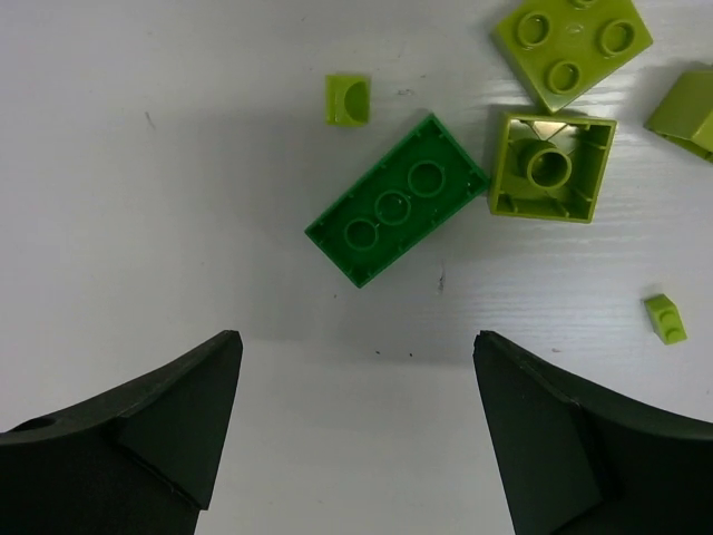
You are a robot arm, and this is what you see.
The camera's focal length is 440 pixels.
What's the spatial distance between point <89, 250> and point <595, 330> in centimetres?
22.8 centimetres

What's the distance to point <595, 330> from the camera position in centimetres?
17.9 centimetres

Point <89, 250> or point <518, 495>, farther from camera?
point <89, 250>

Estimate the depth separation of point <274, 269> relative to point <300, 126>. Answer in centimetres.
2.6 centimetres

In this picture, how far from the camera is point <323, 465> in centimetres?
23.5 centimetres

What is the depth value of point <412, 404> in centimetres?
20.9 centimetres

